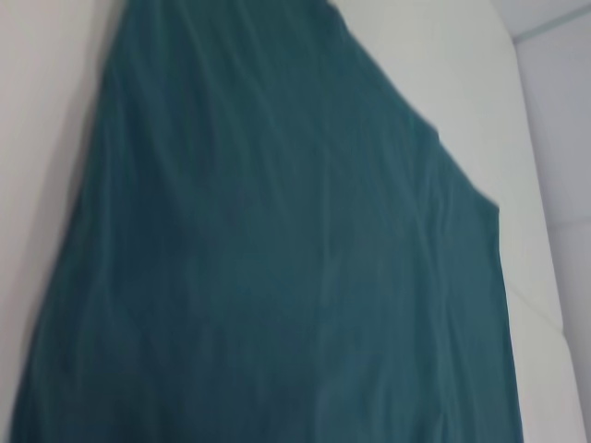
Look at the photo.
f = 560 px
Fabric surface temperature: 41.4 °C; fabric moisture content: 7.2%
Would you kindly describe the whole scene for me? A dark teal piece of fabric with soft wrinkles lies across a plain, pale surface and fills most of the view. In the upper right, there is a light grey area with faint lines. The picture is rather blurry.
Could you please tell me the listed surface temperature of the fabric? 41.4 °C
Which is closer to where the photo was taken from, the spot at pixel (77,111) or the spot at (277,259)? spot at pixel (77,111)
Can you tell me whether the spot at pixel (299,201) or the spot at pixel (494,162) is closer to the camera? spot at pixel (299,201)
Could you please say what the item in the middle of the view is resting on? A pale, off-white surface
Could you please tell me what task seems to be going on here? It looks like a piece of cloth is being handled, perhaps to be flattened or folded.
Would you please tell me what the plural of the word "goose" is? Geese
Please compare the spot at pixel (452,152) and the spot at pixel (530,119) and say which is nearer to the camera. spot at pixel (452,152)
